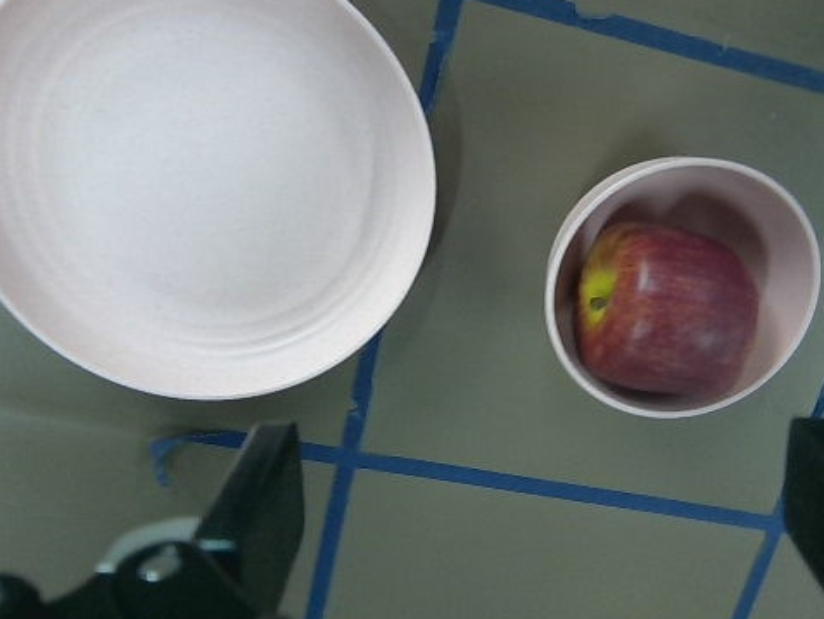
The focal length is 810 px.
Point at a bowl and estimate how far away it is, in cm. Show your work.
Pixel: (722, 199)
Endpoints: (682, 158), (682, 415)
Span in the image = 415 - 158 = 257 px
Real span: about 11.4 cm
Depth = focal length * real span / span in the image = 810 * 11.4 / 257 = 35.9 cm
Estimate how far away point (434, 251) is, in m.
0.386
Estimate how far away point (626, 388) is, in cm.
36.9
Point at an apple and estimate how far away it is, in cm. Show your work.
Pixel: (665, 301)
Endpoints: (578, 299), (754, 319)
Span in the image = sqrt((754 - 578)^2 + (319 - 299)^2) = 177 px
Real span: about 7.5 cm
Depth = focal length * real span / span in the image = 810 * 7.5 / 177 = 34.3 cm
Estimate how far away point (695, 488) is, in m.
0.442
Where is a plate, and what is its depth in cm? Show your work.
Pixel: (189, 151)
Endpoints: (26, 325), (347, 3)
Span in the image = sqrt((347 - 26)^2 + (325 - 3)^2) = 455 px
Real span: about 19.4 cm
Depth = focal length * real span / span in the image = 810 * 19.4 / 455 = 34.5 cm
